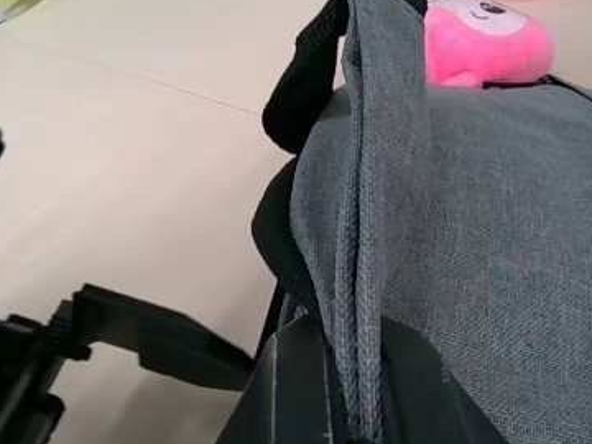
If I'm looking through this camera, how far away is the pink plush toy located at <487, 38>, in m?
Around 0.339 metres.
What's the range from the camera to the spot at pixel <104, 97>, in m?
Around 0.449 metres.
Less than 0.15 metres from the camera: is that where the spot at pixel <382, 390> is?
Yes.
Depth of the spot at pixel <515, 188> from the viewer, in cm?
Around 15.2 centimetres.
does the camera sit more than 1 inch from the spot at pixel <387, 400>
Yes.
